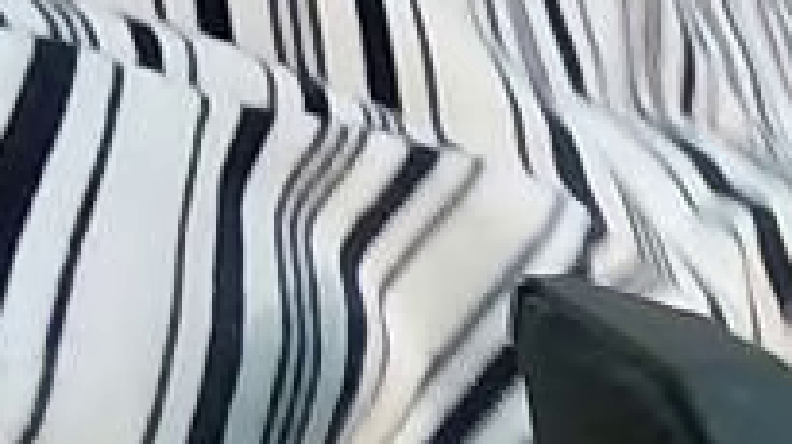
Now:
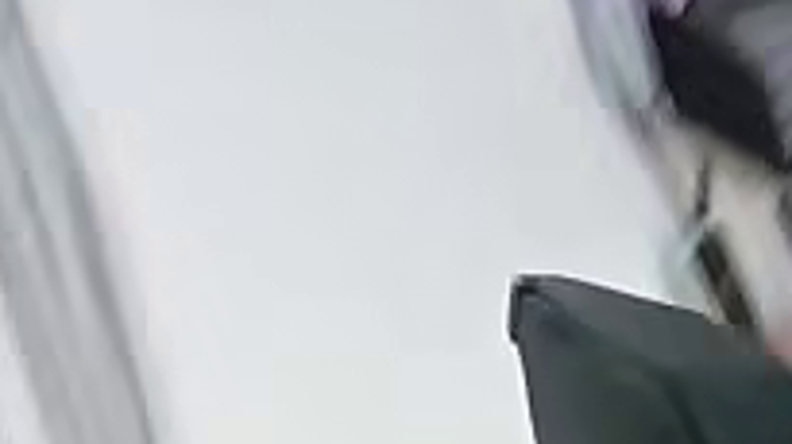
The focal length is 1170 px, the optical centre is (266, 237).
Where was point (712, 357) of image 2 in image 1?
on the gripper
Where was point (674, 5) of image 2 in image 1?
out of view
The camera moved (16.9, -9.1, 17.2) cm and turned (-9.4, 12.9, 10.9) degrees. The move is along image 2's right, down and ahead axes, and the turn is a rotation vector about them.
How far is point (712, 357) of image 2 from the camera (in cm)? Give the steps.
Match in image 1: it moves with the camera, so can't triangulate
Depth ≈ 7.4 cm
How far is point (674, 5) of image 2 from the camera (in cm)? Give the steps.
Match in image 1: out of view, so can't triangulate
Depth ≈ 53.4 cm
